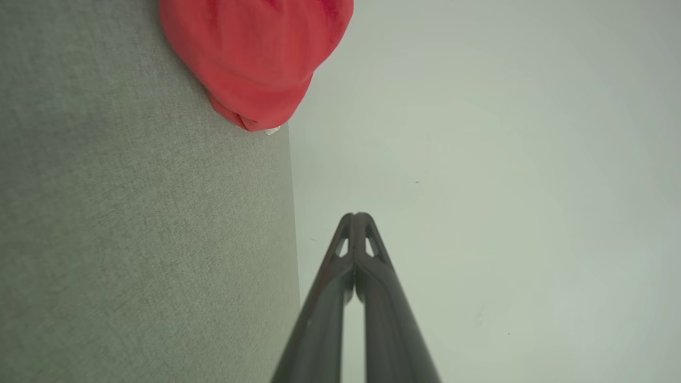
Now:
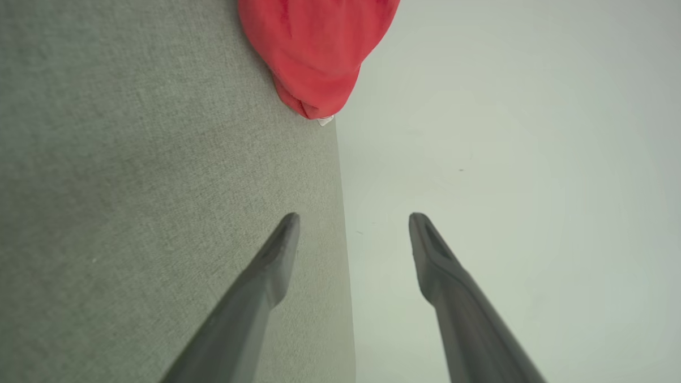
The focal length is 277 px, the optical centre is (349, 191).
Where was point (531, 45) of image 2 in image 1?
[484, 67]
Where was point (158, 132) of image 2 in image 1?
[40, 155]
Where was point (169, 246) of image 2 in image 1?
[55, 285]
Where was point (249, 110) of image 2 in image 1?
[171, 122]
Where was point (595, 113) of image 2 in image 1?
[538, 137]
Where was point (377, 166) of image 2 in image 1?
[332, 172]
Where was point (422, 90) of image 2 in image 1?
[380, 101]
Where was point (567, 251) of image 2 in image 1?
[506, 262]
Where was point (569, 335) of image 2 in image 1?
[505, 339]
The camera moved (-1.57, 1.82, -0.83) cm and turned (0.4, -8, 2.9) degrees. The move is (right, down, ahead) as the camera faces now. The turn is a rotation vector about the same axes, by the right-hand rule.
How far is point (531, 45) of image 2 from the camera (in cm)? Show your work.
Same point in image 1: (484, 67)
Lens distortion: small
Corrected for the turn = (484, 67) rotated by (-0.4, 8, -2.9) degrees = (528, 51)
Parallax in y = 51 - 45 = 6 px, too small to triangulate
Estimated depth ≈ 45.2 cm
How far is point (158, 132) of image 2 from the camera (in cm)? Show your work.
Same point in image 1: (40, 155)
Lens distortion: too large to triangulate
Estimated depth ≈ 11.5 cm
